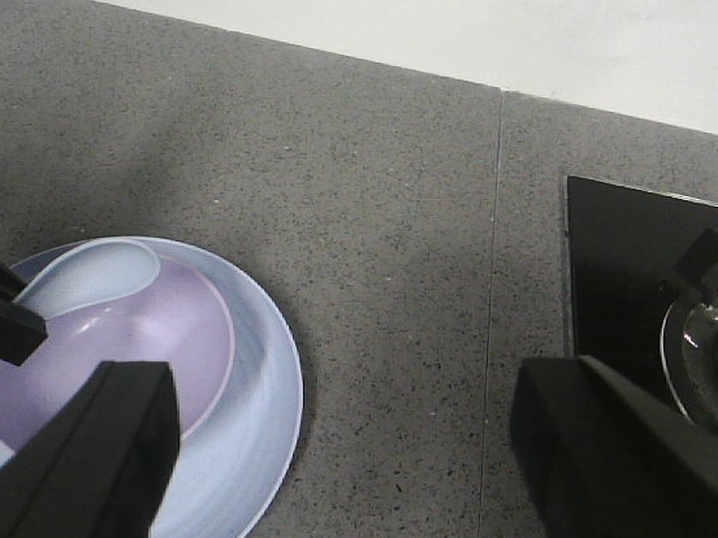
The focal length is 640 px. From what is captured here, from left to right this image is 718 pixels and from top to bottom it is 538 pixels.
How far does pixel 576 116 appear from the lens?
61.7 centimetres

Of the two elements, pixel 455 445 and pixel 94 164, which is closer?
pixel 455 445

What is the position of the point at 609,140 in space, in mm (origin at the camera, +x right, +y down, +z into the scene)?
(233, -120, 602)

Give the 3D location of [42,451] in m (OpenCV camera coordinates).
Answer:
(-0.041, 0.024, 0.084)

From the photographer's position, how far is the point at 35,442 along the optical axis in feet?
0.282

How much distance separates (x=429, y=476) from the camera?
1.298 ft

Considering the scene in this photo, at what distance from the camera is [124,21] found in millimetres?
611

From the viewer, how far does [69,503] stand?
75 mm

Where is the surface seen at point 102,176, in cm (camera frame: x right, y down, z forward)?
(-20.0, -7.2, 49.5)

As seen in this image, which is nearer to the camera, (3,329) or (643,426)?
(643,426)

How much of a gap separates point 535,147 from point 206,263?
32.3cm

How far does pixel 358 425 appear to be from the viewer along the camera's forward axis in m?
0.407

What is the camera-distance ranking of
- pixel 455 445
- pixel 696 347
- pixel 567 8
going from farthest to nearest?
pixel 567 8
pixel 696 347
pixel 455 445

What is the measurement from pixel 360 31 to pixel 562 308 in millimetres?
318

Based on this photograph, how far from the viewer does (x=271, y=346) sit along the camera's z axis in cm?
40.3

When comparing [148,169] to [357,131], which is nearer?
[148,169]

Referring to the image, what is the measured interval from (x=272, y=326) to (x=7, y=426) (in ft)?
0.501

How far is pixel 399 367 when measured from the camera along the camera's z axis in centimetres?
43.5

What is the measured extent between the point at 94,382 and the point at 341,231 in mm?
399

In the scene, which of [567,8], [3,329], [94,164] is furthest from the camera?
[567,8]

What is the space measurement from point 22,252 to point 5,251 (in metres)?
0.011

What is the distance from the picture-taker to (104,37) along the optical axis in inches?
23.34

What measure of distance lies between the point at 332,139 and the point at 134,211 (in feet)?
0.581
